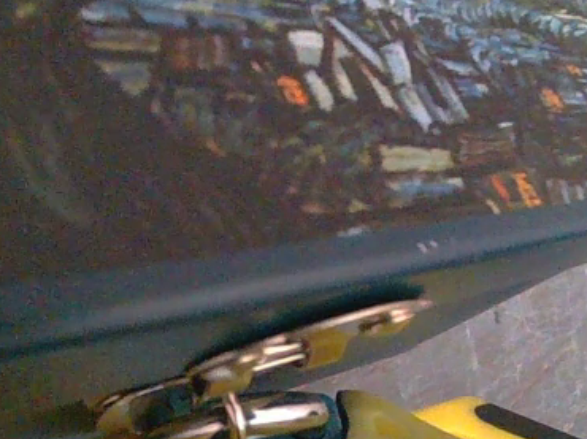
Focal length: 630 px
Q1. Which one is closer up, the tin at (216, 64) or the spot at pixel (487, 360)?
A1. the tin at (216, 64)

